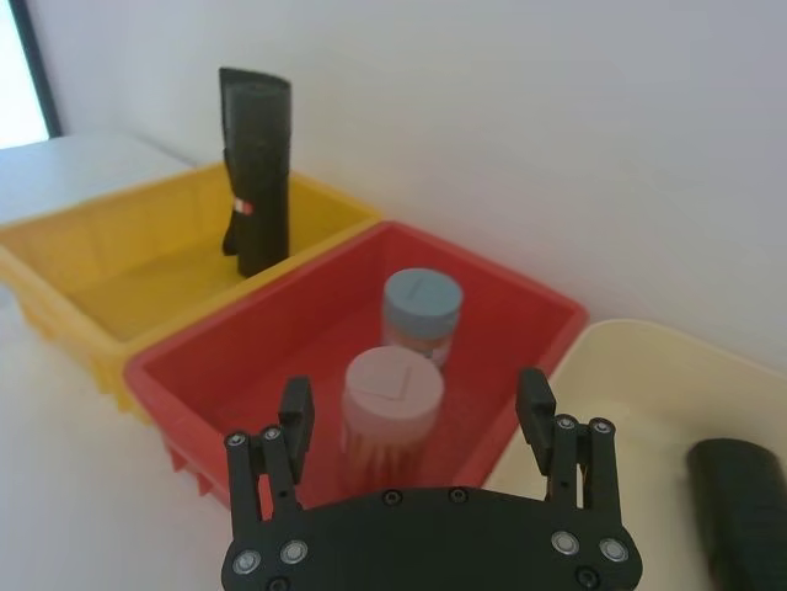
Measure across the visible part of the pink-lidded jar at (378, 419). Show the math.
True size ≈ 4.6 cm
Opposite edges: (343, 419), (435, 419)
Size in pixels = 435 − 343 = 92 px
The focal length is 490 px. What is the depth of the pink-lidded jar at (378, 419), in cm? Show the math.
Depth = focal length × true size ÷ size in pixels = 490 × 4.6 ÷ 92 = 24.5 cm
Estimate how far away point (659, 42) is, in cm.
27.3
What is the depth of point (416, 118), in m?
0.397
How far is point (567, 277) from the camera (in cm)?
37.9
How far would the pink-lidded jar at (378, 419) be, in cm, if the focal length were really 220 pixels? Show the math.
Depth = focal length × true size ÷ size in pixels = 220 × 4.6 ÷ 92 = 11.0 cm
